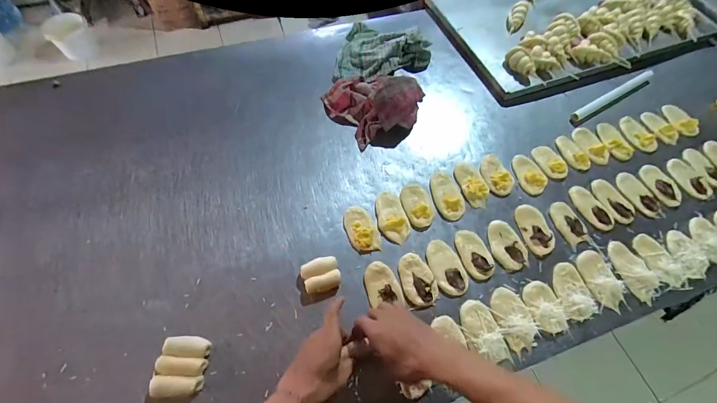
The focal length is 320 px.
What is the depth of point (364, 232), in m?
0.59
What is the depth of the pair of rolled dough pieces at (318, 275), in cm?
54.3
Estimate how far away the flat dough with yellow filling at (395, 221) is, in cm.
60.6
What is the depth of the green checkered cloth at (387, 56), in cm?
78.7
